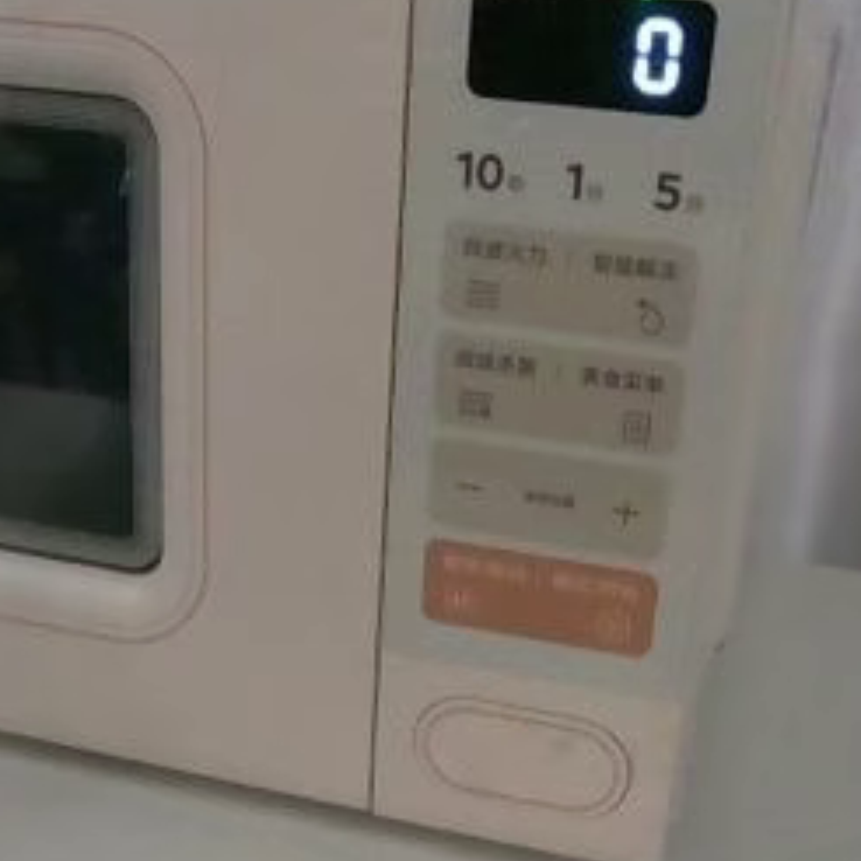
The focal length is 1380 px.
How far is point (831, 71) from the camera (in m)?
0.602
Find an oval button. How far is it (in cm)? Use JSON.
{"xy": [533, 750], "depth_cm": 35.8}
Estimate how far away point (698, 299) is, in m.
0.307
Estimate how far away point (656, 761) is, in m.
0.351
